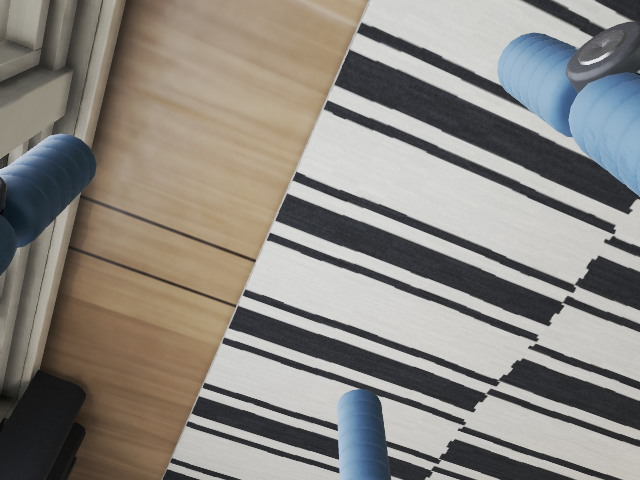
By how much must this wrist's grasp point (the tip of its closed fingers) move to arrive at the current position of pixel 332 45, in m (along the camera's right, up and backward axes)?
(0.022, 0.327, -0.787)

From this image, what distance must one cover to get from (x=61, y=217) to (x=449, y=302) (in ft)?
2.62

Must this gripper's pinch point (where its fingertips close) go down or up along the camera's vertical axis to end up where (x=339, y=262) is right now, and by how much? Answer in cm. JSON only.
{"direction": "down", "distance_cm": 5.0}

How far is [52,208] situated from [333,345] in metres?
1.16

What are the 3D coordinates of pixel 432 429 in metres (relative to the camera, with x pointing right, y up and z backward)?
(0.277, -0.467, -1.382)

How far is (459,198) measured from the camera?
42.48 inches

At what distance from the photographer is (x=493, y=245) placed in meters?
1.13

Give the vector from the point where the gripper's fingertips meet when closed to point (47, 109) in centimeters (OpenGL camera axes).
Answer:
(-42.8, 20.2, -71.6)

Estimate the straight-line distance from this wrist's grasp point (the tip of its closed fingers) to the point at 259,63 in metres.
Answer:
0.87

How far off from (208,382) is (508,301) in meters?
0.71

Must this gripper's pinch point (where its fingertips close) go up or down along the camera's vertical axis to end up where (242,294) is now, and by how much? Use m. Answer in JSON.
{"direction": "down", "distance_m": 0.120}

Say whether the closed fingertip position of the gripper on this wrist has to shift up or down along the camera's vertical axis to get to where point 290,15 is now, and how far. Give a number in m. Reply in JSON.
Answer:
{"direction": "up", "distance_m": 0.370}

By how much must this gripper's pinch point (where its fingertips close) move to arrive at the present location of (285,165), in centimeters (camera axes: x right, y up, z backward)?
(-6.4, 13.8, -89.5)

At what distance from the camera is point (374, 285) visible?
1.18 metres

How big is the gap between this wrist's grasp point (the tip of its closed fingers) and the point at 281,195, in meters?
0.93

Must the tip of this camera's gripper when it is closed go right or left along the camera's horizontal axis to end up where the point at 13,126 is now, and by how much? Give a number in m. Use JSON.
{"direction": "left", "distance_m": 0.428}

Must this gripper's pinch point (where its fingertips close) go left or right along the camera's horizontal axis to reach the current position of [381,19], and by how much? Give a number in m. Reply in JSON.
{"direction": "right", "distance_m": 0.103}

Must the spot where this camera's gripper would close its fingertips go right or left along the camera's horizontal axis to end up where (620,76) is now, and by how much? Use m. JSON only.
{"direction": "right", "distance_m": 0.052}

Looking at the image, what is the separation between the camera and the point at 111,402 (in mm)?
1376

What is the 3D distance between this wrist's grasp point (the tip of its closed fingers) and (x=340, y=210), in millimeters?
934
